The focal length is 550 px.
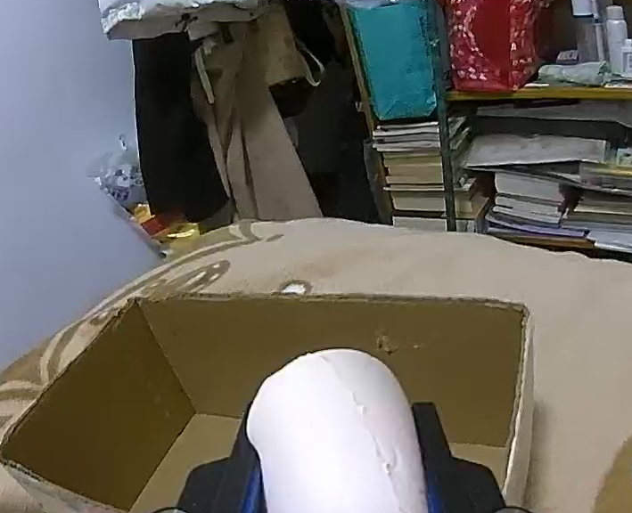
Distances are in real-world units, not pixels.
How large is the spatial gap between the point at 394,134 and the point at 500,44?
0.299m

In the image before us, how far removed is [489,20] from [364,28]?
0.247m

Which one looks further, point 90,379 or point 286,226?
point 286,226

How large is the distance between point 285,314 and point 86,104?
1.204 metres

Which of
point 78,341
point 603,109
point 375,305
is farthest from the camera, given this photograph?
point 603,109

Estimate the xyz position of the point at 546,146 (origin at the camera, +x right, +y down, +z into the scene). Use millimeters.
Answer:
(468, -228, 1038)

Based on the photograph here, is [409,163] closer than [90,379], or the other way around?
[90,379]

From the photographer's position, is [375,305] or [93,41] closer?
[375,305]

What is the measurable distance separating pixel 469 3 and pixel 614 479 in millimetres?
922

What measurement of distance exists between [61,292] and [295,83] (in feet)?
2.560

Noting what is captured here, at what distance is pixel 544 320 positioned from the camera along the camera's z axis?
0.398m

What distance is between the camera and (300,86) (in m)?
1.265

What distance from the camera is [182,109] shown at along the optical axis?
1160 millimetres

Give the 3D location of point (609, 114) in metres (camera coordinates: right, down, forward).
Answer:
(0.575, -0.287, 0.952)

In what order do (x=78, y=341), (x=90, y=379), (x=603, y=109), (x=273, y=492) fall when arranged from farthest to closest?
(x=603, y=109) > (x=78, y=341) > (x=90, y=379) > (x=273, y=492)

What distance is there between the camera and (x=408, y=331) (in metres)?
0.276

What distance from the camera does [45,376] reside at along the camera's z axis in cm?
51.9

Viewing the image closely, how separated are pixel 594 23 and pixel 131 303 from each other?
3.257 ft

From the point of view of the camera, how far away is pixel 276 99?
1241 millimetres

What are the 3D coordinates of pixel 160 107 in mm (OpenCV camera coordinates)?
(-346, -331, 1154)

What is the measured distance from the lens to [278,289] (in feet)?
1.771

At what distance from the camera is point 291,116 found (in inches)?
50.10

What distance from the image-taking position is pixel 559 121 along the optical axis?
1024 mm
